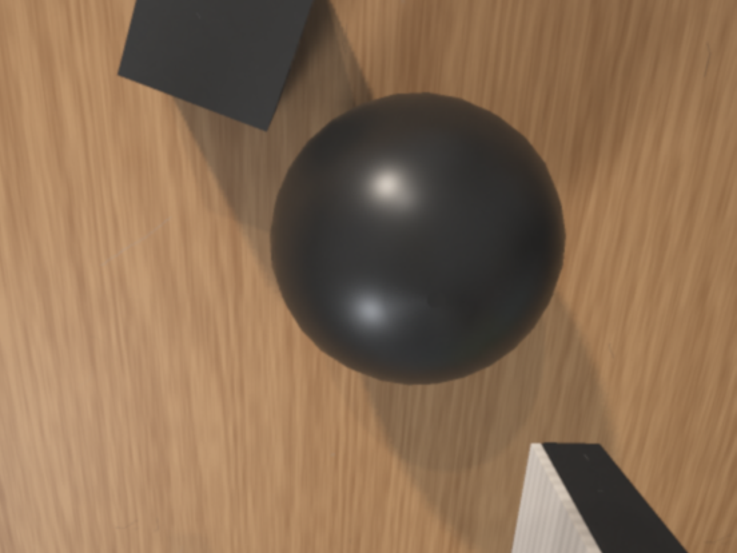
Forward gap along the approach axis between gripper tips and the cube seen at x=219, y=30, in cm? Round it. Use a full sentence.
Ignoring sideways offset, the cube seen at x=219, y=30 is ahead of the fingertips along the approach axis by 4 cm.
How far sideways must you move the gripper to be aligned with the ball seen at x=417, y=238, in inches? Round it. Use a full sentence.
The TCP must translate sideways to align with the ball seen at x=417, y=238, by 1 in right.
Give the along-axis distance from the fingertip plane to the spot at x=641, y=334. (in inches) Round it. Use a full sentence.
The along-axis distance from the fingertips to the spot at x=641, y=334 works out to 3 in.
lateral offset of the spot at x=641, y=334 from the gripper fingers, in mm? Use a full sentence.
The left/right displacement of the spot at x=641, y=334 relative to the tool tip is 98 mm right.
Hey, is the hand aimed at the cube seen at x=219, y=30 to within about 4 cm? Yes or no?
No.
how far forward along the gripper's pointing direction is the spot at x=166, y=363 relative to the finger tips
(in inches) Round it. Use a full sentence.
Along the tool axis, the spot at x=166, y=363 sits beyond the tool tip by 3 in.
